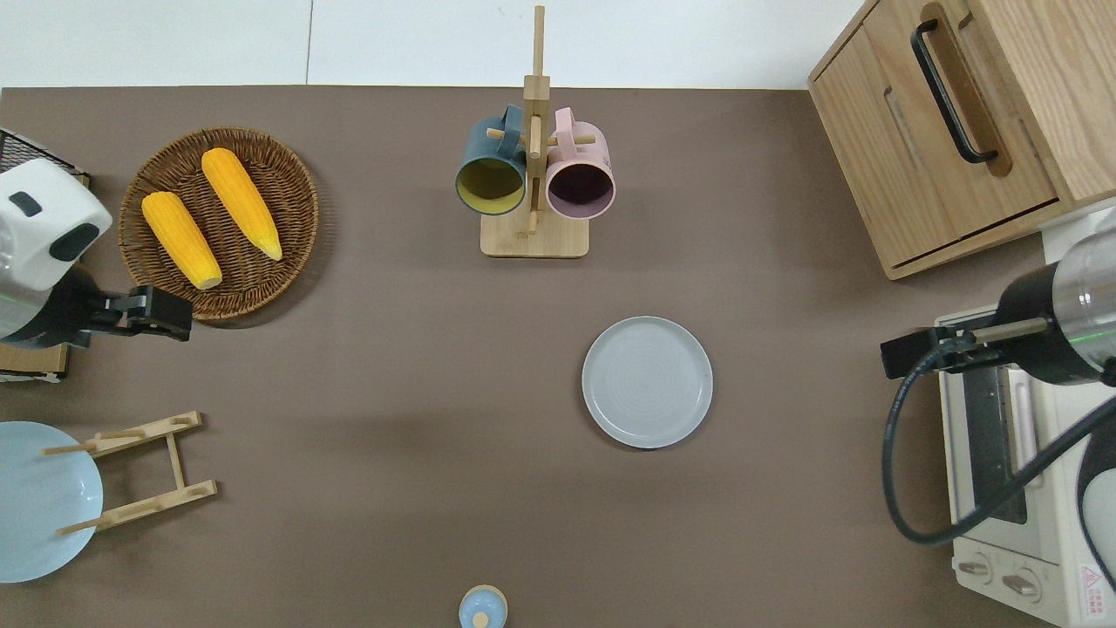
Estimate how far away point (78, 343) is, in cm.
55.6
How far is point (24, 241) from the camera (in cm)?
38.3
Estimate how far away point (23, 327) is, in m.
0.414
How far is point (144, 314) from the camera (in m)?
0.479
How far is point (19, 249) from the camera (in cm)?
38.0
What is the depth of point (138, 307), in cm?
48.3
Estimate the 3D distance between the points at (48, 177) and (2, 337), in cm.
11.5
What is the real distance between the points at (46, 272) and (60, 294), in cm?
3.7
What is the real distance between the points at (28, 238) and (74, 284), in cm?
6.4
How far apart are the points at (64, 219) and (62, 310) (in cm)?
7.6
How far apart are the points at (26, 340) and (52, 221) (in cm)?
10.0
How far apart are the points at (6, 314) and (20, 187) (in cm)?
8.4
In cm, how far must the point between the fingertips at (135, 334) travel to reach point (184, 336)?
5.0
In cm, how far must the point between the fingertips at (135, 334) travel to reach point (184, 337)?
5.0
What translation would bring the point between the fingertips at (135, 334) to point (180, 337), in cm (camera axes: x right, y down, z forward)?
5.0, 0.3, -1.3
